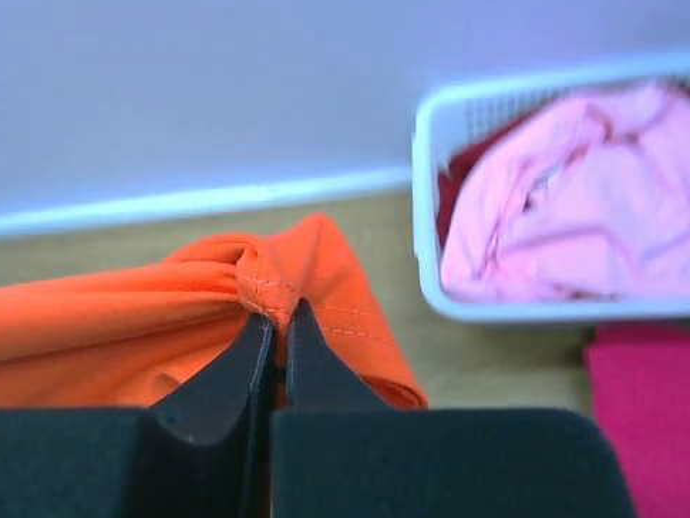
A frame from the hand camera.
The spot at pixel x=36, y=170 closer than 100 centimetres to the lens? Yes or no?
Yes
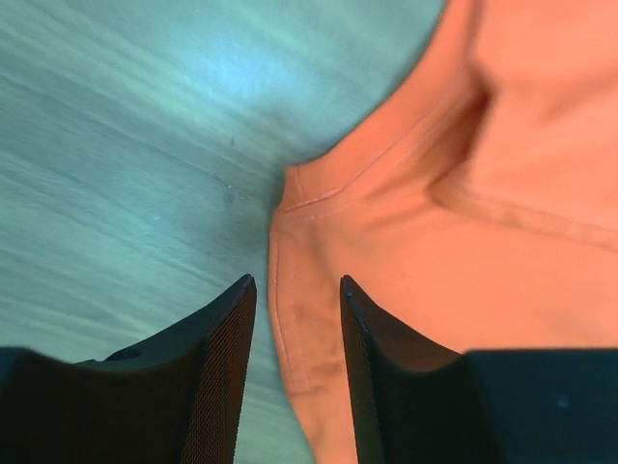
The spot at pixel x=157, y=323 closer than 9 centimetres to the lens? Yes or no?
No
